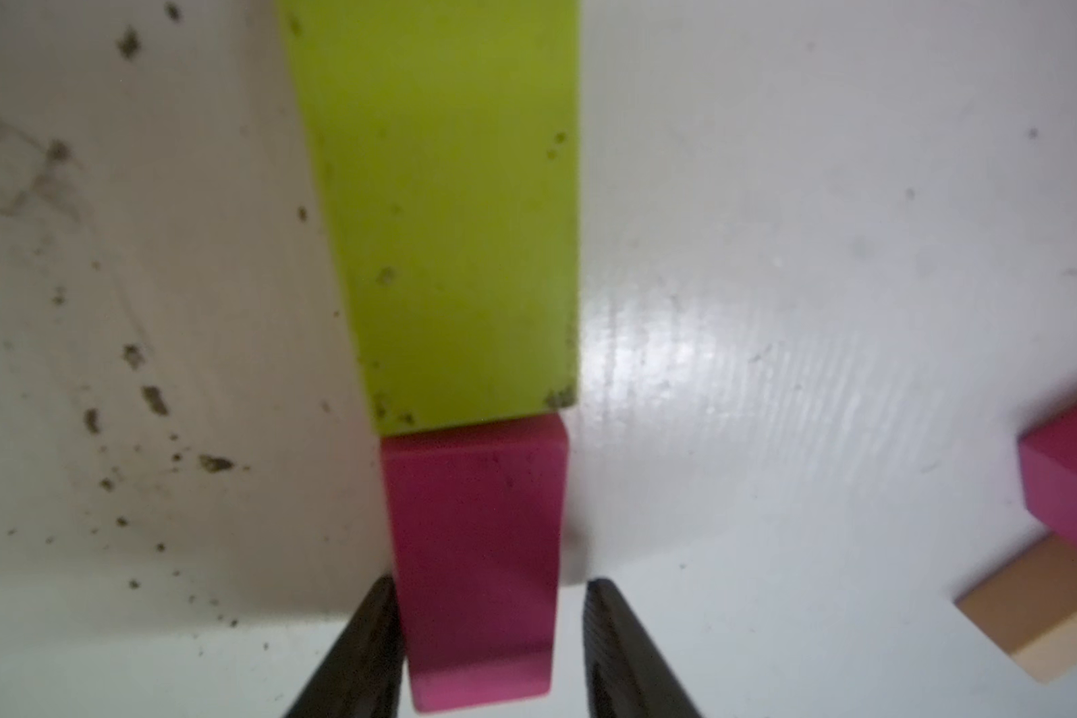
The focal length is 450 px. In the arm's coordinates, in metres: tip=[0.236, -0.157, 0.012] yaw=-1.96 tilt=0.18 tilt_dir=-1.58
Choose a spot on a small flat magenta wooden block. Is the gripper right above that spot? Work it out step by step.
Small flat magenta wooden block: pixel (476, 538)
Where the gripper would land: (497, 600)
Offset right in the image ≈ -0.005 m
Offset up in the image ≈ 0.029 m
Image right, in the arm's axes = (cos(yaw), sin(yaw)) = (cos(-1.96), sin(-1.96)) = (-0.379, -0.925)
Image up, in the arm's axes = (-sin(yaw), cos(yaw)) = (0.925, -0.379)
Move = offset right · image right + offset up · image up = -0.005 · (-0.379, -0.925) + 0.029 · (0.925, -0.379) = (0.029, -0.006) m
Target = tip + move = (0.236, -0.157) + (0.029, -0.006) = (0.265, -0.163) m
Distance to move = √(0.029² + (-0.006)²) = 0.030 m
Lined up (within 0.02 m)? 0.030 ≥ 0.02, so no
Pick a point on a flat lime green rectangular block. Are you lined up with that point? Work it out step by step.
Flat lime green rectangular block: pixel (440, 187)
Where the gripper would land: (497, 600)
Offset right in the image ≈ -0.009 m
Offset up in the image ≈ 0.080 m
Image right, in the arm's axes = (cos(yaw), sin(yaw)) = (cos(-1.96), sin(-1.96)) = (-0.379, -0.925)
Image up, in the arm's axes = (-sin(yaw), cos(yaw)) = (0.925, -0.379)
Move = offset right · image right + offset up · image up = -0.009 · (-0.379, -0.925) + 0.080 · (0.925, -0.379) = (0.077, -0.022) m
Target = tip + move = (0.236, -0.157) + (0.077, -0.022) = (0.313, -0.179) m
Distance to move = √(0.077² + (-0.022)²) = 0.080 m
Lined up (within 0.02 m)? 0.080 ≥ 0.02, so no
